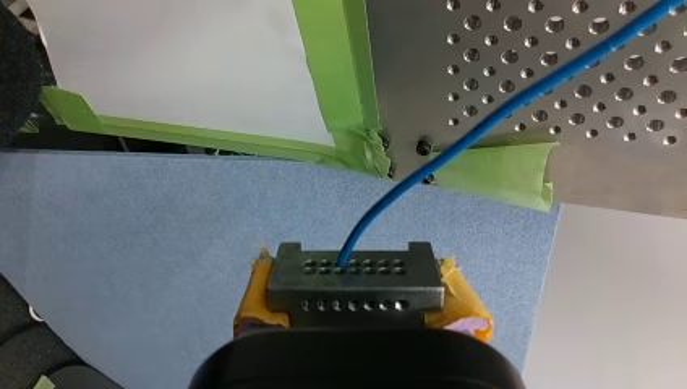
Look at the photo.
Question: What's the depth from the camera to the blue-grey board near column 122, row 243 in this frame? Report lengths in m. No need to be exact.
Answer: 0.53 m.

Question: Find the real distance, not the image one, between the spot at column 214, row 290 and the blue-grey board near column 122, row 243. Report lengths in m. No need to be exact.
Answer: 0.11 m.

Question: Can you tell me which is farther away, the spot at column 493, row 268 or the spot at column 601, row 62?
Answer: The spot at column 493, row 268.

